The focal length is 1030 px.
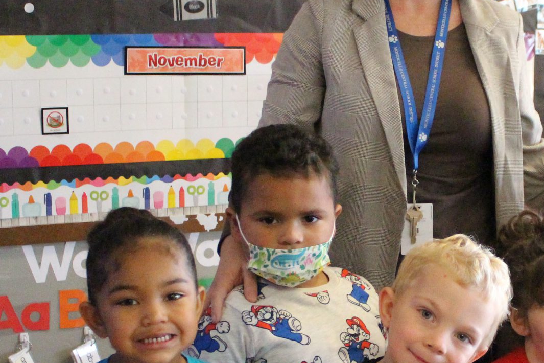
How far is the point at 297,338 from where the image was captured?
4.85 feet

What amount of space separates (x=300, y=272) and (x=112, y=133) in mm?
1428

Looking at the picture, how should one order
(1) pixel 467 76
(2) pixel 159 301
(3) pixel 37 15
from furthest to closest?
(3) pixel 37 15 > (1) pixel 467 76 > (2) pixel 159 301

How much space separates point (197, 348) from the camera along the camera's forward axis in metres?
1.50

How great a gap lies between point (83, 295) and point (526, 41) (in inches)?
59.1

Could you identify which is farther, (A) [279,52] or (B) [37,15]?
(B) [37,15]

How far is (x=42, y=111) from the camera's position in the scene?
2772mm

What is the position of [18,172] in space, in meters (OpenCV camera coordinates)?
(-0.65, -0.02, 2.78)

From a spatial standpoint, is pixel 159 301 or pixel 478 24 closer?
pixel 159 301

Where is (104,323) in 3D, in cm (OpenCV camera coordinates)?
(-22, 19, 141)

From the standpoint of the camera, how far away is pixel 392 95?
5.75 feet

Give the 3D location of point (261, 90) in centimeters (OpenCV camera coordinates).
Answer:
(-3, -25, 291)

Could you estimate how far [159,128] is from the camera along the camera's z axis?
286cm

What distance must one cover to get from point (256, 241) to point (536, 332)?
0.43 meters

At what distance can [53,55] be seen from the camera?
109 inches

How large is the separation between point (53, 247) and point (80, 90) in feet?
1.39

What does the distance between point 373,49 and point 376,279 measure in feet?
1.29

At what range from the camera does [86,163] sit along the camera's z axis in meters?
2.82

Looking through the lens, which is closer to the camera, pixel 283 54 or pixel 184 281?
pixel 184 281

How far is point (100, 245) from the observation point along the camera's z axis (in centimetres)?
142

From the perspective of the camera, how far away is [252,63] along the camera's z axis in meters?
2.89

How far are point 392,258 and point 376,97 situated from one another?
28 cm

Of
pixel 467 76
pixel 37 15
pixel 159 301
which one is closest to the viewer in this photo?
pixel 159 301
